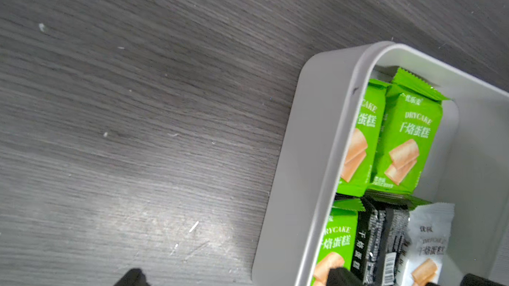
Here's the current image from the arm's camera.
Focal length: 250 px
**Question:** Once the image is turned upside down by a half-turn rotation, is the green cookie packet at x=340, y=235 on the right or left of the white packet at x=428, y=235?
[a] right
[b] left
**Answer:** a

**Question:** Which way should the gripper drift, left or right, to steer clear of the white packet at x=428, y=235?
[a] left
[b] right
**Answer:** a

